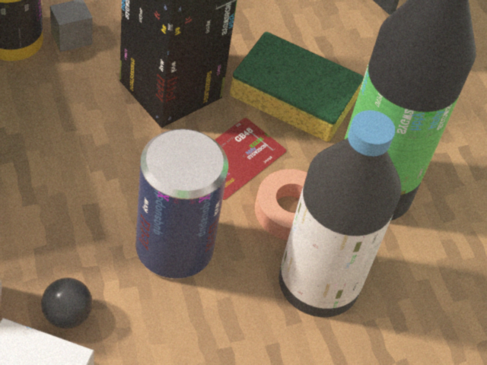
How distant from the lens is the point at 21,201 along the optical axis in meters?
0.840

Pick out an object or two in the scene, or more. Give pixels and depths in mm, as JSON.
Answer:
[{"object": "ball", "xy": [66, 303], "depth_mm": 745}, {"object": "block", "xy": [71, 25], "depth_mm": 929}]

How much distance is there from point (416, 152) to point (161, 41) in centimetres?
23.2

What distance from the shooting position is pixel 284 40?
951 mm

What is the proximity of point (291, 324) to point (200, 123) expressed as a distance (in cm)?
22.2

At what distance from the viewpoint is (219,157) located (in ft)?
2.426

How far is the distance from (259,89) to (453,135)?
19.5 centimetres

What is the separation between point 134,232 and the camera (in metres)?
0.836

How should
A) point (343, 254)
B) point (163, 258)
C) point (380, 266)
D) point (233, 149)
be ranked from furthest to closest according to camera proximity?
1. point (233, 149)
2. point (380, 266)
3. point (163, 258)
4. point (343, 254)

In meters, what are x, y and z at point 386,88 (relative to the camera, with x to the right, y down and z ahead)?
(0.109, -0.072, 0.751)

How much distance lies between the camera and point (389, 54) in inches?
28.81

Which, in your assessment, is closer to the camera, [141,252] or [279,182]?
[141,252]

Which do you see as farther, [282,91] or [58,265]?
[282,91]

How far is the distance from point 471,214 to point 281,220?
18.3cm

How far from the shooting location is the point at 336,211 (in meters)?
0.696

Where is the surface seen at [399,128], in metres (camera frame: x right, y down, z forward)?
(0.123, -0.043, 0.772)

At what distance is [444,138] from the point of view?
0.943 m

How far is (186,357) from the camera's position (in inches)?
30.37
